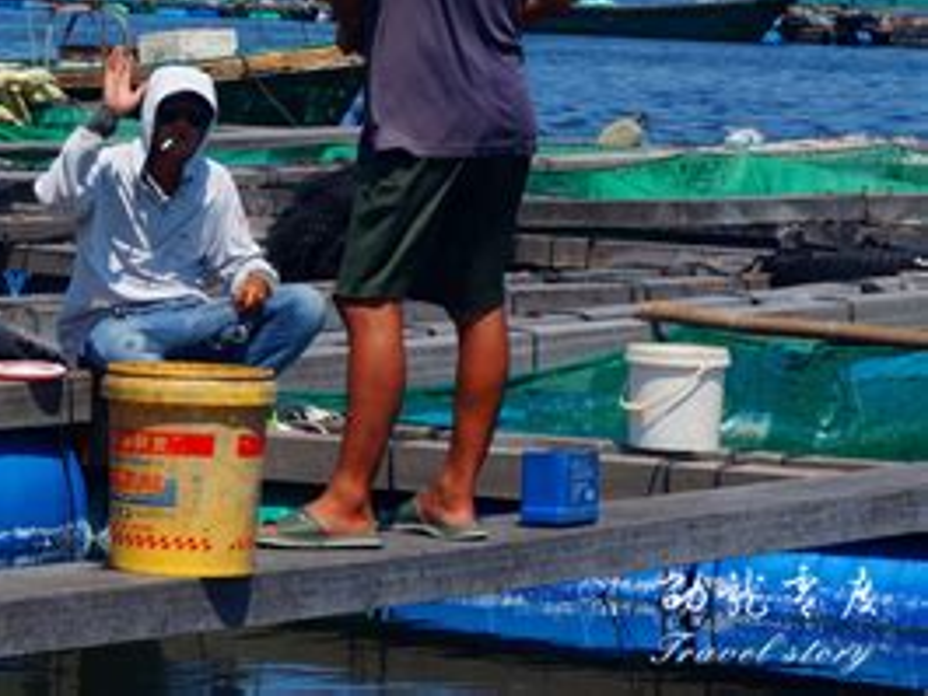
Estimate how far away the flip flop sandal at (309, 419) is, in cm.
1120.3
